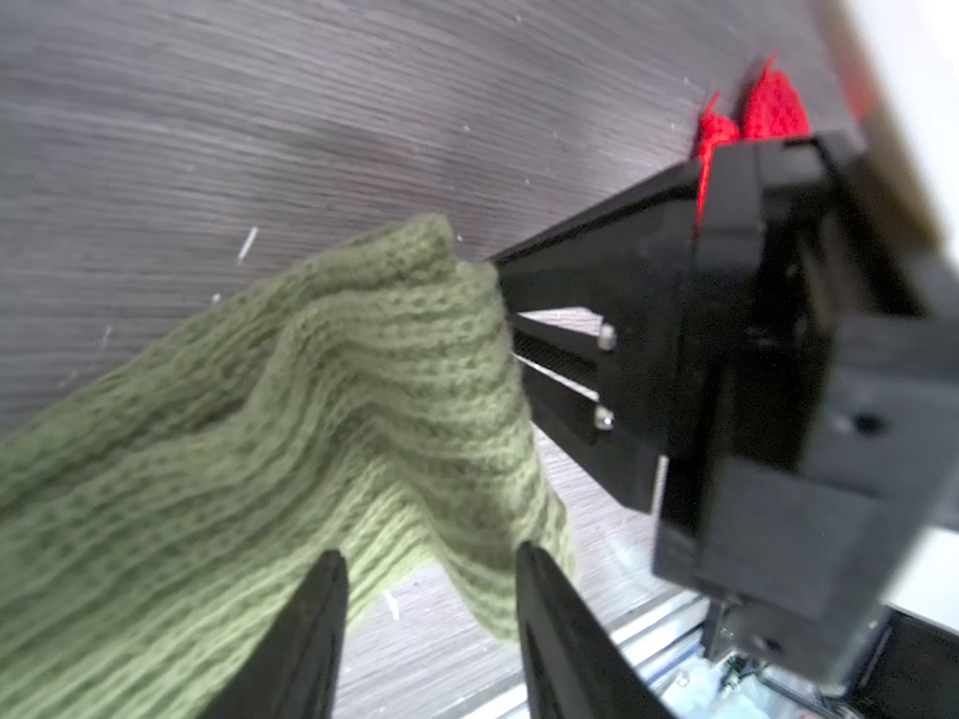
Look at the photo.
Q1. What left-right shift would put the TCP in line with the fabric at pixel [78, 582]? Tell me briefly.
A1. Probably 0.079 meters to the left.

